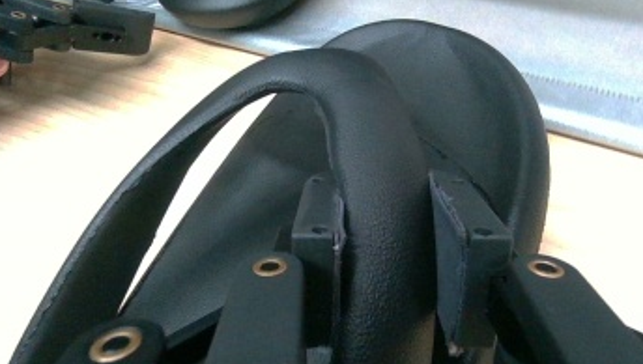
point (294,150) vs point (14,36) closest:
point (294,150)
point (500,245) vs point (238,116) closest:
point (500,245)
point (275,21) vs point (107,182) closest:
point (107,182)
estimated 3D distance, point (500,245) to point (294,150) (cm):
9.9
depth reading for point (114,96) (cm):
23.1
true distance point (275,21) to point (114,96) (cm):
9.9
